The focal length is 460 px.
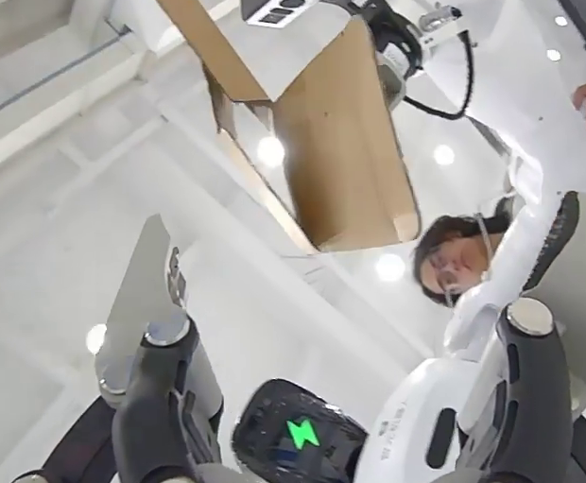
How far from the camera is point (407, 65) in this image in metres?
0.338

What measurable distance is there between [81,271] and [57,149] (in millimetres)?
904

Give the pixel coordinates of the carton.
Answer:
[335, 144]

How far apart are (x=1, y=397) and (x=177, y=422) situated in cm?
355.4

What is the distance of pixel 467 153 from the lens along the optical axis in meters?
4.900

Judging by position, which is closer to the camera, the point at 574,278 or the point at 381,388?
the point at 574,278

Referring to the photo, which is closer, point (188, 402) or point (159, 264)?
point (188, 402)

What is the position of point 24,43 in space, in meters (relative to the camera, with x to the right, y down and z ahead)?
(-2.041, -1.492, 3.533)

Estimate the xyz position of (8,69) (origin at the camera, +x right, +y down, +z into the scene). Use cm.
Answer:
(-207.6, -124.8, 344.0)

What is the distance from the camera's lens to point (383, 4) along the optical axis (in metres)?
0.324

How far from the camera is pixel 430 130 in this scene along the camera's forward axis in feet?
15.652

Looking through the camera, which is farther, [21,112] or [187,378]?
[21,112]

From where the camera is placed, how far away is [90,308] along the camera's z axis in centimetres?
330.4

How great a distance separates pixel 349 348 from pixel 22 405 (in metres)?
2.219

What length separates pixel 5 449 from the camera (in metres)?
2.988

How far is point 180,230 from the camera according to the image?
359.1 centimetres

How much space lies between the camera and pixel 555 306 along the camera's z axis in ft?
0.278

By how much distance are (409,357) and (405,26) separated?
3907 millimetres
